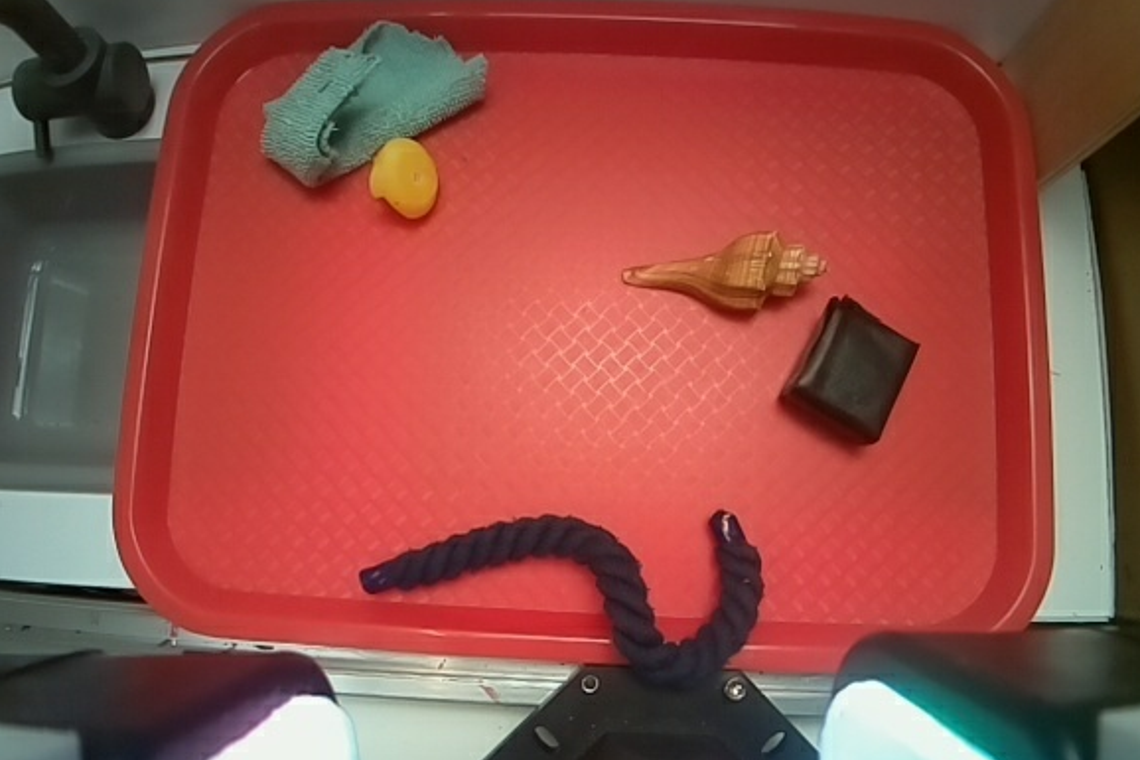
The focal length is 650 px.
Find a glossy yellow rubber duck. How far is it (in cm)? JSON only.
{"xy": [405, 180], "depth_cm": 28.4}
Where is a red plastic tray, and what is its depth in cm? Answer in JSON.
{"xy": [596, 38], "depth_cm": 30.5}
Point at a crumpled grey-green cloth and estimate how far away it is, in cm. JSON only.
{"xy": [369, 93], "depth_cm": 30.1}
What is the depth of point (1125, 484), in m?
0.282
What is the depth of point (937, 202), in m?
0.297
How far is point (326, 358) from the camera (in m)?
0.302
